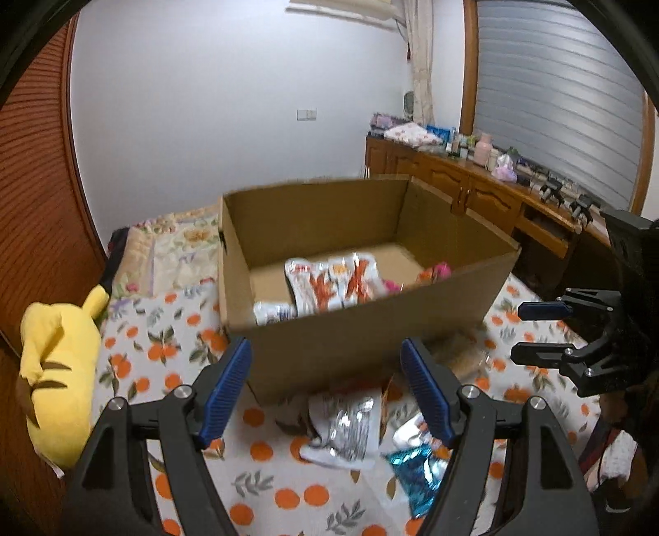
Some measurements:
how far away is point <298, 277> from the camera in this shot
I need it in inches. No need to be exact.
13 inches

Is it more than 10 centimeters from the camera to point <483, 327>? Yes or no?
Yes

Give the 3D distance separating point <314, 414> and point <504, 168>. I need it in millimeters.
1586 millimeters

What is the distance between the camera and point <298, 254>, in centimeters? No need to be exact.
40 centimeters

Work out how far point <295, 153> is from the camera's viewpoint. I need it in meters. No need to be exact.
1.93 meters

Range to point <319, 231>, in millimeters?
390 millimeters

